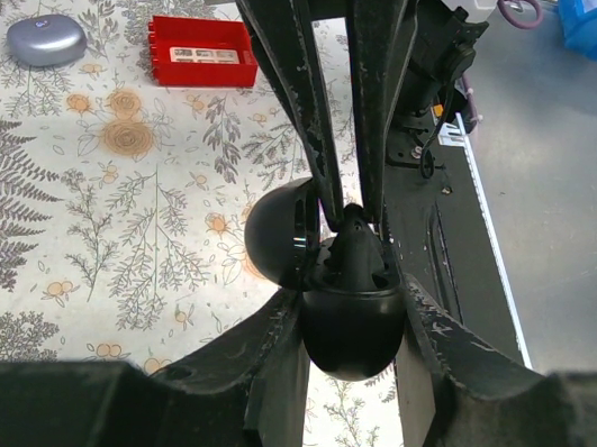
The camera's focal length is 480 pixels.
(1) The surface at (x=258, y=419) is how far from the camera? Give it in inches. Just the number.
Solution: 2.4
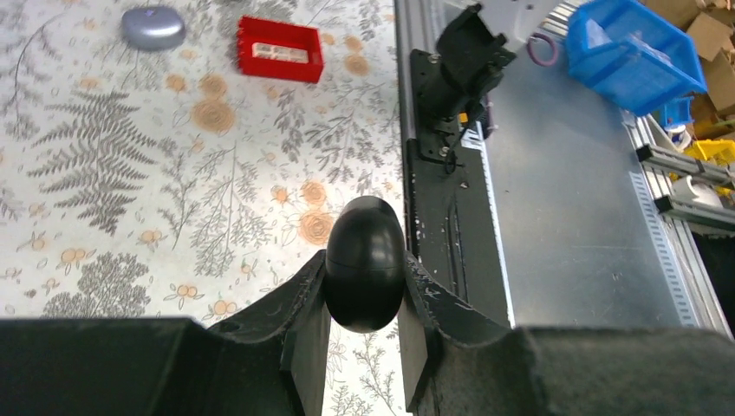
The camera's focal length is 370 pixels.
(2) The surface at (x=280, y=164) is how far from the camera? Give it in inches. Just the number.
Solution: 16.7
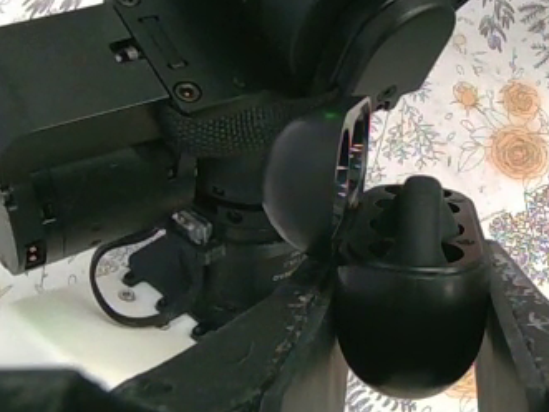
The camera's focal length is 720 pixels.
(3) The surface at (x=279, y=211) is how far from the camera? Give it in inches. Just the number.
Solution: 4.4
